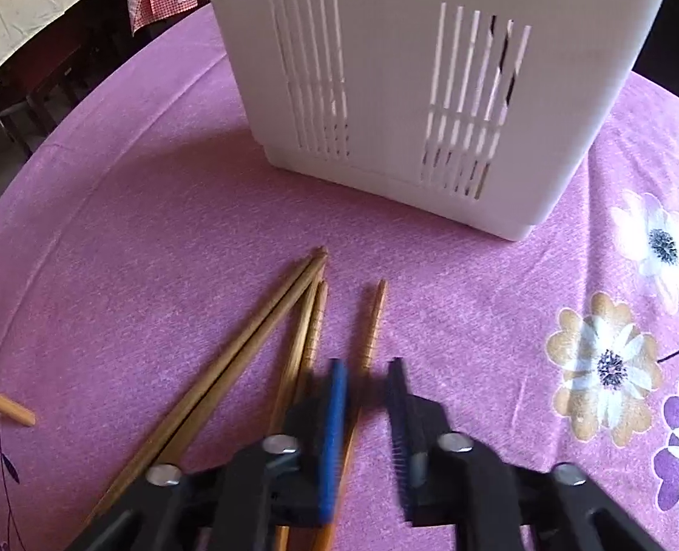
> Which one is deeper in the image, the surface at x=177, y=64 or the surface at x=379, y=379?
the surface at x=177, y=64
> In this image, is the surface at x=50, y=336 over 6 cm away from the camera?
yes
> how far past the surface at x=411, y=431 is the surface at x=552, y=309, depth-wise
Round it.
5 cm
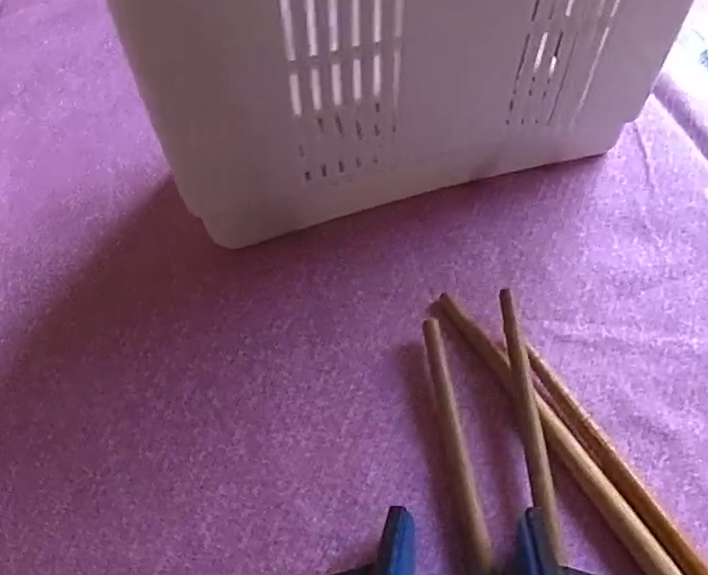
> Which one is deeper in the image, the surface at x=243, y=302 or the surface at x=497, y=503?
the surface at x=243, y=302
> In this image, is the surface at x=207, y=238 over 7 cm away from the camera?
yes
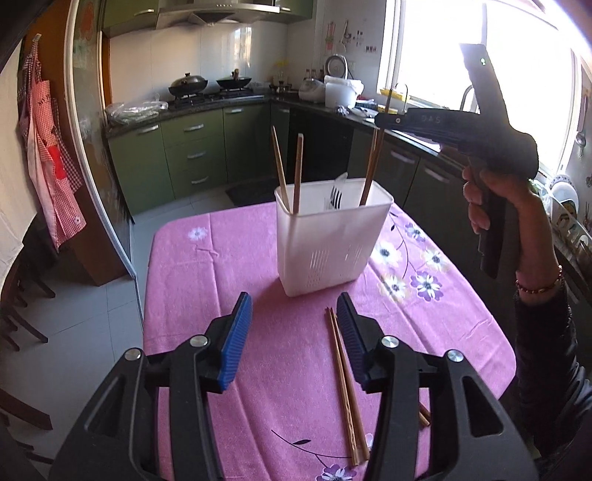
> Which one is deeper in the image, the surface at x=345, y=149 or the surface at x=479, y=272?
the surface at x=345, y=149
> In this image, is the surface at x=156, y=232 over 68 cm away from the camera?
no
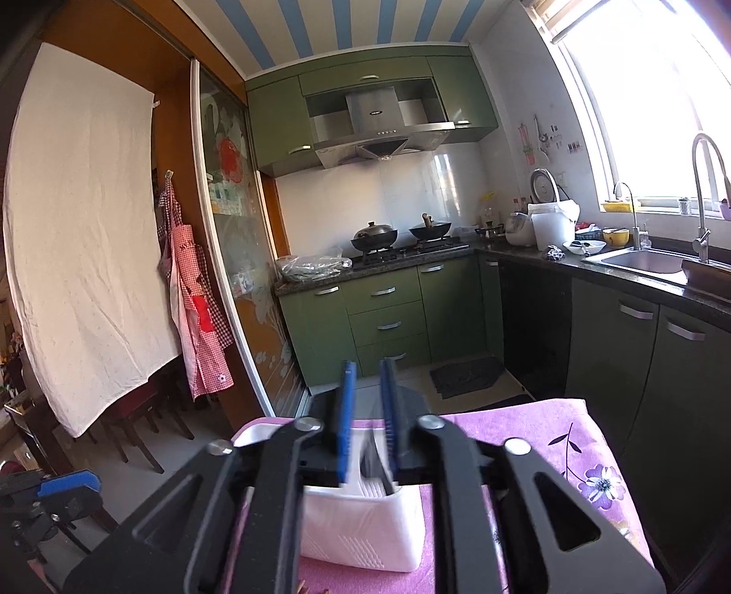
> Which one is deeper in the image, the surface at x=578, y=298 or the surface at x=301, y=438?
the surface at x=578, y=298
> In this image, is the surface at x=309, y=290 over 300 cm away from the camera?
no
